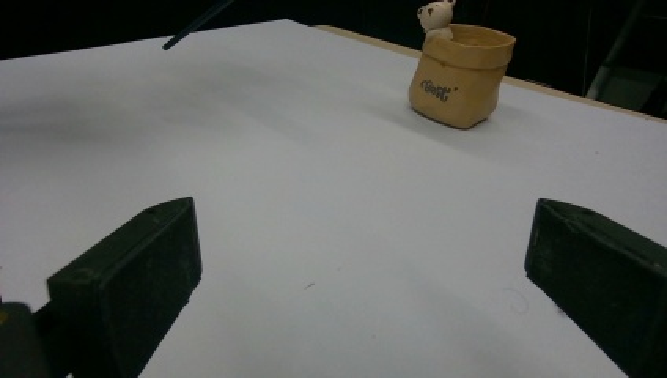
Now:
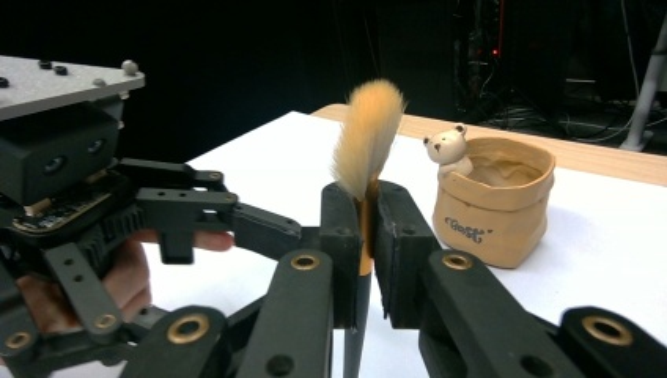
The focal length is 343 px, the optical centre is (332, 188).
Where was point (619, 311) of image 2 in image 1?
[534, 156]
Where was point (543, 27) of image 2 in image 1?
[523, 22]
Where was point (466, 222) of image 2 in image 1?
[438, 82]
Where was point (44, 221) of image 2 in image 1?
out of view
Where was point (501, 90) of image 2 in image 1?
hidden
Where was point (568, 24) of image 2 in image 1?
[544, 24]
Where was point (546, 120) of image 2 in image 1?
hidden
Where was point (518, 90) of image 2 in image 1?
hidden
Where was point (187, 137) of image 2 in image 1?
hidden
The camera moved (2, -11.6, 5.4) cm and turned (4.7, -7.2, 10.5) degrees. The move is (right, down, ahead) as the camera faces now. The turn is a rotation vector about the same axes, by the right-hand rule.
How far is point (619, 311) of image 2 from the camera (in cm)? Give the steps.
Match in image 1: (534, 156)
Lens distortion: small
With the camera's turn undone = (534, 156) rotated by (-4.7, 7.2, -10.5) degrees = (587, 139)
Parallax in y = 139 - 311 = -172 px
Pixels from centre = 139 - 188 = -49 px
Depth = (focal length × move down - pixels from centre × move ahead) / parallax = (343 × (-11.6) - (-49) × 5.4) / (-172) = (-3978.8 - (-264.6)) / (-172) = -3714.2 / (-172) = 21.6 cm
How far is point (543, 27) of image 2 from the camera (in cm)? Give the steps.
Match in image 1: (523, 22)
Lens distortion: small
With the camera's turn undone = (523, 22) rotated by (-4.7, 7.2, -10.5) degrees = (541, 8)
Parallax in y = 8 - 27 = -19 px
Pixels from centre = 8 - 188 = -180 px
Depth = (focal length × move down - pixels from centre × move ahead) / parallax = (343 × (-11.6) - (-180) × 5.4) / (-19) = (-3978.8 - (-972)) / (-19) = -3006.8 / (-19) = 158.3 cm
